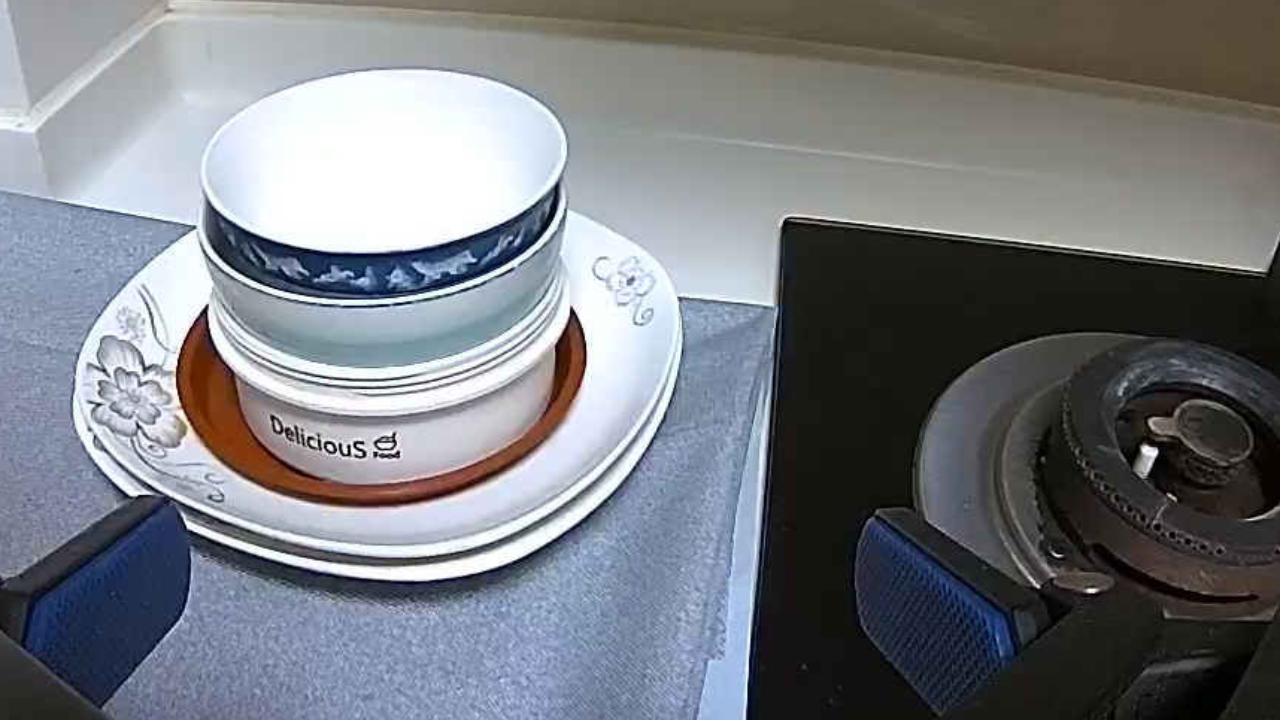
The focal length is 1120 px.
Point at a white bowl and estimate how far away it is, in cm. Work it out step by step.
Pixel: (446, 428)
Edges: (246, 419), (543, 412)
Size in the image = √((543 − 246)² + (419 − 412)²) = 297 px
Physical size ≈ 9.8 cm
Depth = focal length × physical size / size in the image = 1120 × 9.8 / 297 = 37.0 cm
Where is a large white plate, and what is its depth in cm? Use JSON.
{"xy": [132, 422], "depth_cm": 36.8}
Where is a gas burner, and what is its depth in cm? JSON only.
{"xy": [1159, 462], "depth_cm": 33.6}
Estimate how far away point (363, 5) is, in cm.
60.9
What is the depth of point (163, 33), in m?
0.622
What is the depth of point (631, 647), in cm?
31.6
